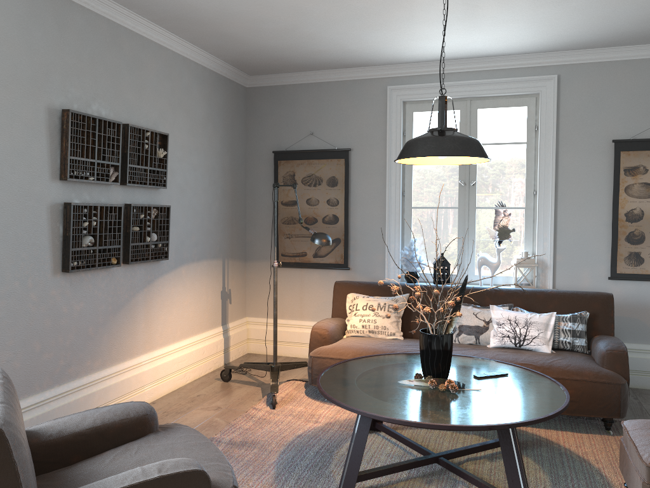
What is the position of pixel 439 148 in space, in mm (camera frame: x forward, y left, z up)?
(2752, -560, 449)

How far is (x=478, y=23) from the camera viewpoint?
13.0ft

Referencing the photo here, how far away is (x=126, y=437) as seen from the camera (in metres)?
2.32

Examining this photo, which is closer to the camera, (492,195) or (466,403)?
(466,403)

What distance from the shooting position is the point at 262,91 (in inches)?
218

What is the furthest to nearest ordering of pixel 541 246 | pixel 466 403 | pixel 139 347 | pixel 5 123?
1. pixel 541 246
2. pixel 139 347
3. pixel 5 123
4. pixel 466 403

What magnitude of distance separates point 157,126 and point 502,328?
293 centimetres

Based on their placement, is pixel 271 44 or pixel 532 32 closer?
pixel 532 32

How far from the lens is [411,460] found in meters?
2.94

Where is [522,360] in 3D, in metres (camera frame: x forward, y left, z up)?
(3.71, -1.30, -0.79)

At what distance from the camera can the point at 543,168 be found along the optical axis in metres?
4.75

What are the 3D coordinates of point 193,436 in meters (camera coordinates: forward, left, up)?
(2.34, 0.55, -0.81)

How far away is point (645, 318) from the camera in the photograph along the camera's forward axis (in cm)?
456

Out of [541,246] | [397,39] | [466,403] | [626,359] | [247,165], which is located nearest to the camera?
[466,403]

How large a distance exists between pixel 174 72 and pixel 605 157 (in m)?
3.54

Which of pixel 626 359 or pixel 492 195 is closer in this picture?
pixel 626 359

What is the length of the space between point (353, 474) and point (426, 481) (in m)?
0.44

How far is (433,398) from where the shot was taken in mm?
2747

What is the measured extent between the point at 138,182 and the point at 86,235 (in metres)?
0.60

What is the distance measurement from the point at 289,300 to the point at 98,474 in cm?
349

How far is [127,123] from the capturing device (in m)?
3.88

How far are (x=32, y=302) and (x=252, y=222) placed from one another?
8.87 feet

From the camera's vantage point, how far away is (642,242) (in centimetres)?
452
